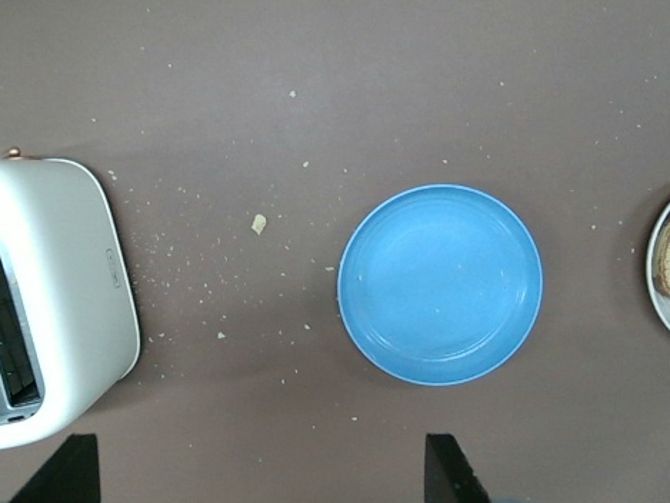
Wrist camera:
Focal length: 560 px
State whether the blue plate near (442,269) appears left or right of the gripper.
right
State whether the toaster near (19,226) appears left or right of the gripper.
left
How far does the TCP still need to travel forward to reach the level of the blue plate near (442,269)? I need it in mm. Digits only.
388
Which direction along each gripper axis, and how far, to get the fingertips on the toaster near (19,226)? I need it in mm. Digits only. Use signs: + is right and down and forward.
[-195, -48, 244]
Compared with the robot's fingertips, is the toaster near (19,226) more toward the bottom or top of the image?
Top
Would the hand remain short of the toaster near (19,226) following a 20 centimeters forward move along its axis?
Yes
